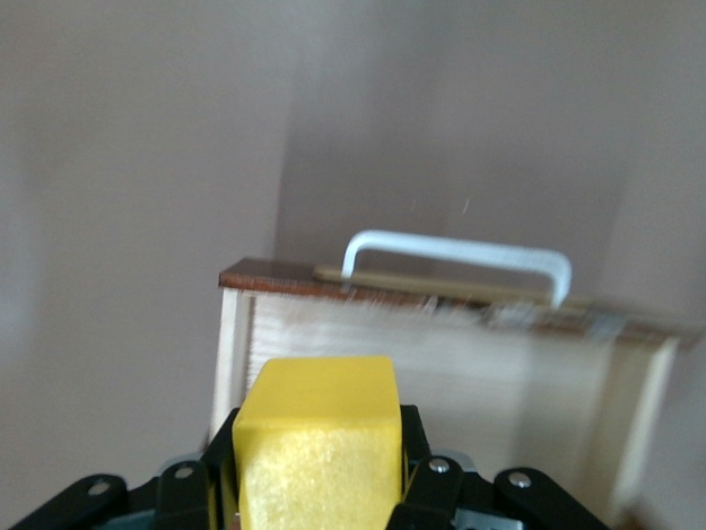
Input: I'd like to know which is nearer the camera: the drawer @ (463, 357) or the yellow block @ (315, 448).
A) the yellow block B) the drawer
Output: A
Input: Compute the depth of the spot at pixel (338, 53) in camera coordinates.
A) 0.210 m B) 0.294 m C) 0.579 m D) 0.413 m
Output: D
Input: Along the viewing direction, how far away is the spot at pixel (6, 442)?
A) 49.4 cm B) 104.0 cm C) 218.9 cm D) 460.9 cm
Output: A
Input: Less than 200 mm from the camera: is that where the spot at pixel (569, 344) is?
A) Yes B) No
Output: B
